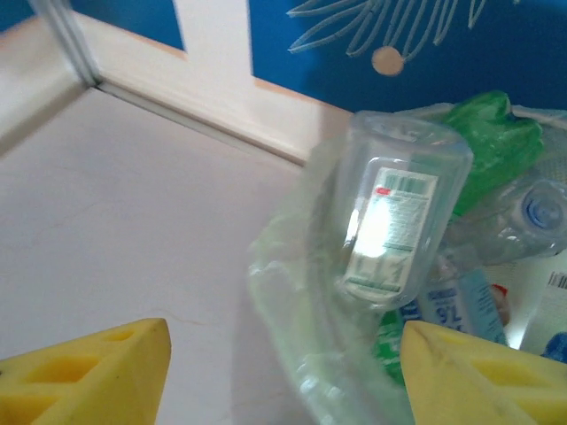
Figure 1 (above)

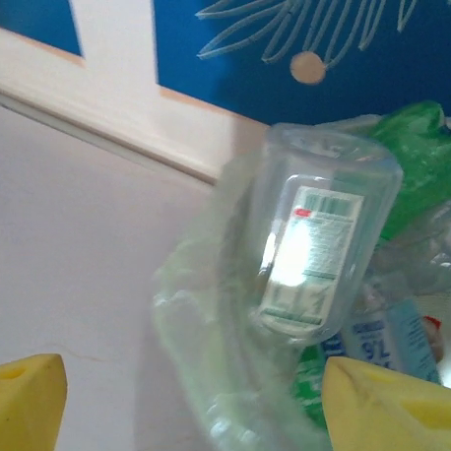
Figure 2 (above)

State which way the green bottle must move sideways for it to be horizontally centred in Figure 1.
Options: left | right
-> left
